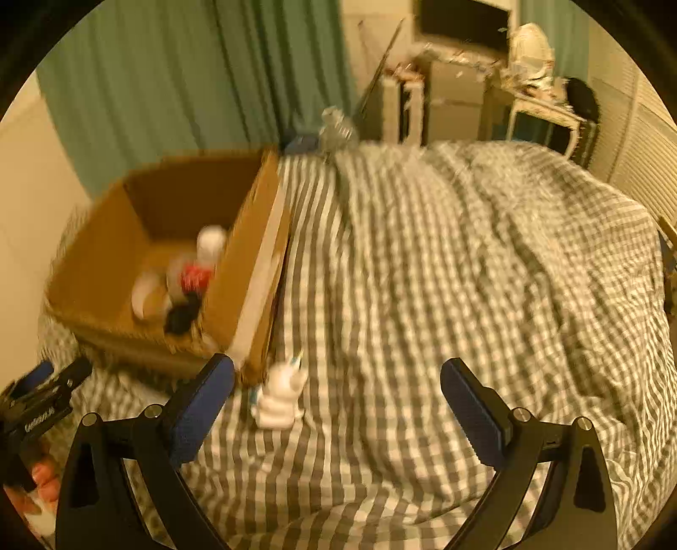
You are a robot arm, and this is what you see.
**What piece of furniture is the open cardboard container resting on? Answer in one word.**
Bed

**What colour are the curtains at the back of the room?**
Muted blue-green

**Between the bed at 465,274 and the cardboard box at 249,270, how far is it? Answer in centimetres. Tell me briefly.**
Close to 24.8 cm.

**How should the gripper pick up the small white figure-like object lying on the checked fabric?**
Close the jaws gently around its sides and lift it straight up, taking care not to pinch the fabric beneath it.

